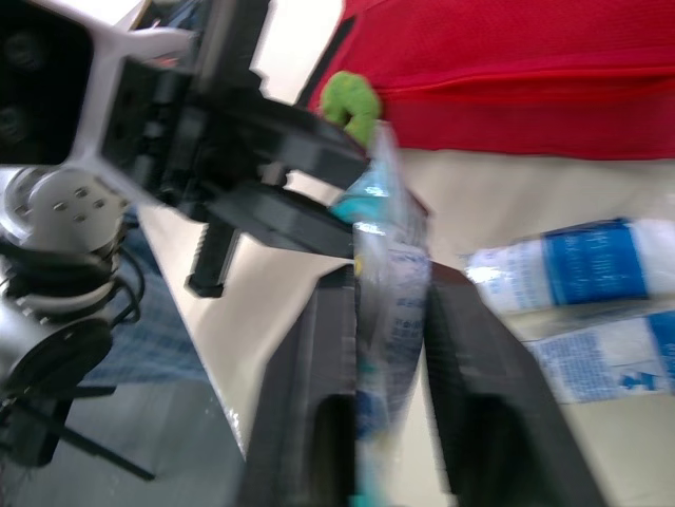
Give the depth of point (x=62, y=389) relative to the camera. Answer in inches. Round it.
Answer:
I'd estimate 12 in.
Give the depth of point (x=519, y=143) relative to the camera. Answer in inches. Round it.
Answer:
I'd estimate 8 in.
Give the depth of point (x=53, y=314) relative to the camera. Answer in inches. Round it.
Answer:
I'd estimate 10 in.
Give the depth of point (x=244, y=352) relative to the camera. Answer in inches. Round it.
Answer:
I'd estimate 12 in.
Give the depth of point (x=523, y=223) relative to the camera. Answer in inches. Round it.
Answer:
I'd estimate 8 in.
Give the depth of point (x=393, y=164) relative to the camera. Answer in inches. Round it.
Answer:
I'd estimate 3 in.
